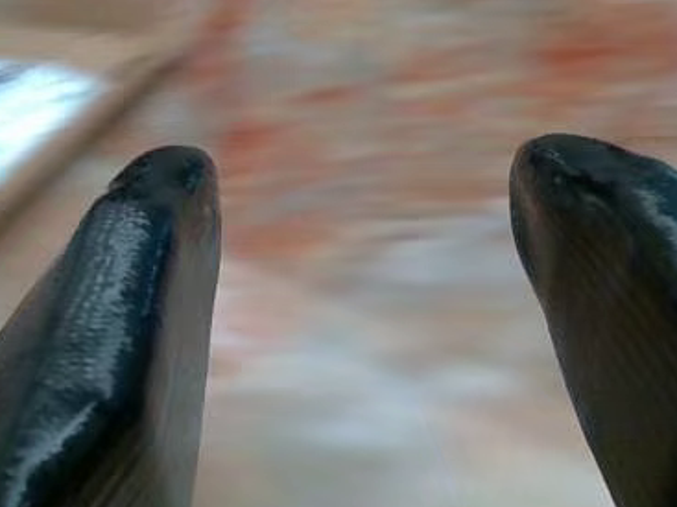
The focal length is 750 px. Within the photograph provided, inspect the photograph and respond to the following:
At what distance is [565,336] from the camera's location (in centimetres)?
8.6

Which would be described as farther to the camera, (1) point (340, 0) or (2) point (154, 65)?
(1) point (340, 0)

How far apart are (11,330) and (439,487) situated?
138 mm

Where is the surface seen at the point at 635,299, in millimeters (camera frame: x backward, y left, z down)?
(-68, -26, 4)

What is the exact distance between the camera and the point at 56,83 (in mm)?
347

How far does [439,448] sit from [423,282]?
0.065 metres

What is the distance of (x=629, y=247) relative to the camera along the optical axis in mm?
68

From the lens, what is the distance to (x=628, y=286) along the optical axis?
0.069 metres

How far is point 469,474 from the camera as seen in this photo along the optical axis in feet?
0.599

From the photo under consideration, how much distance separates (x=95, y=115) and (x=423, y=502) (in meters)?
0.232

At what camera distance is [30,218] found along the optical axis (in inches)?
10.90

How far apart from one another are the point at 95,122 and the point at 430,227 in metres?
0.161

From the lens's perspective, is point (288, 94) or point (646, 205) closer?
point (646, 205)

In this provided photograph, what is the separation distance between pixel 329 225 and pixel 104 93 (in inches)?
5.83

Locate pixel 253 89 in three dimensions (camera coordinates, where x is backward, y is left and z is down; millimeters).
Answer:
(-361, 43, -80)

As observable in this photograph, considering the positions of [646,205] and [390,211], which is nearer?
[646,205]

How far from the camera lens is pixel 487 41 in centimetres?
39.9

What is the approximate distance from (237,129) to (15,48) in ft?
0.480

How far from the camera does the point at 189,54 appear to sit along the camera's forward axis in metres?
0.401

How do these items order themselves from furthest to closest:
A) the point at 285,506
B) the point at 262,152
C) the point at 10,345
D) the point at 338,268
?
the point at 262,152 > the point at 338,268 > the point at 285,506 > the point at 10,345

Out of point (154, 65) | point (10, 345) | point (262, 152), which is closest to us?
point (10, 345)

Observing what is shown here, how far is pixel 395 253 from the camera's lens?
0.830ft

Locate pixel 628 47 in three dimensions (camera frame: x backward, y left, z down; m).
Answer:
(-0.388, -0.147, -0.106)
